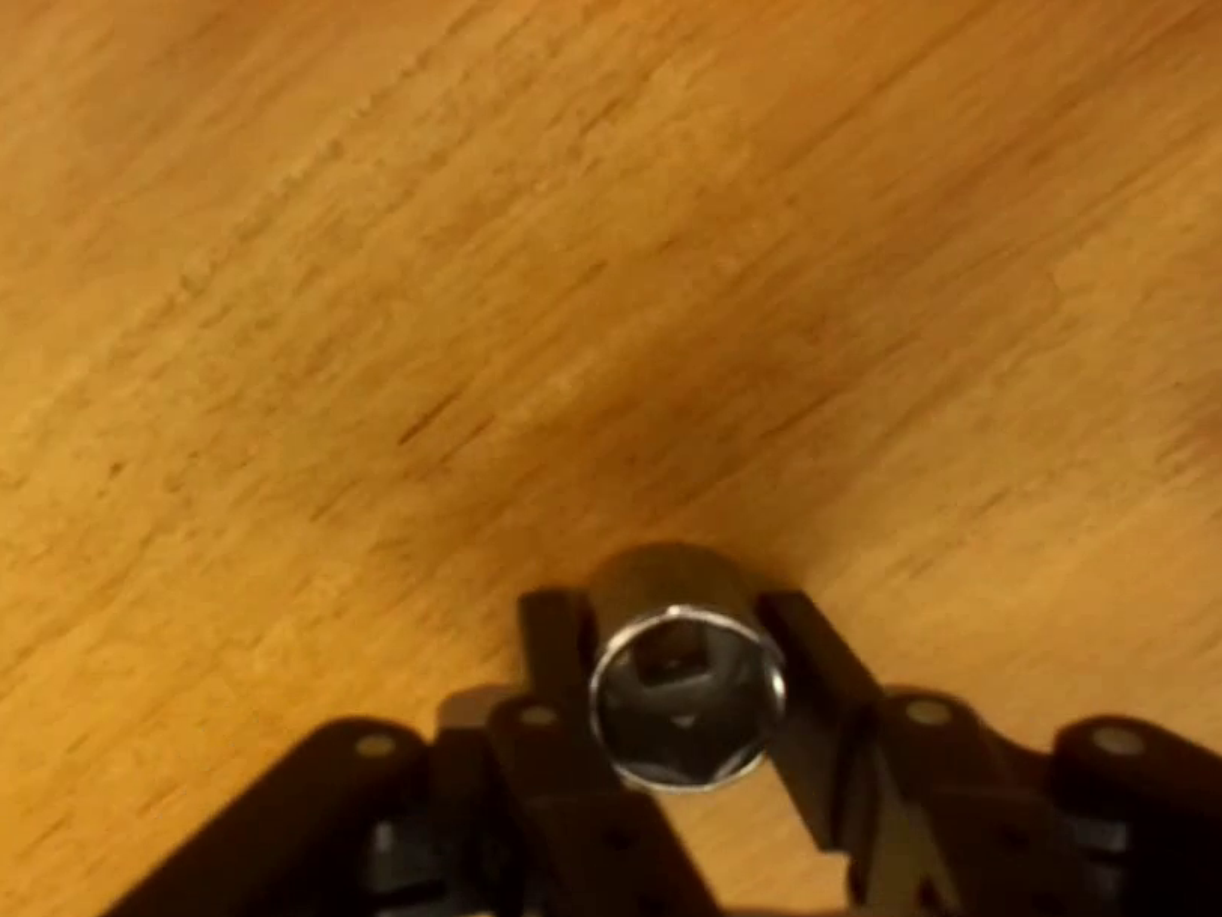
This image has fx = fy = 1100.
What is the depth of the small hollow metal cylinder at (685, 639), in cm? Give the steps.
Actual span ≈ 3.5 cm
Edges: (682, 543), (690, 790)
Span in the image = √((690 - 682)² + (790 - 543)²) = 247 px
Depth = focal length × actual span / span in the image = 1100 × 3.5 / 247 = 15.6 cm
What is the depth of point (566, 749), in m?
0.120
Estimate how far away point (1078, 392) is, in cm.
15.5
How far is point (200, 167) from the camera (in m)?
0.152
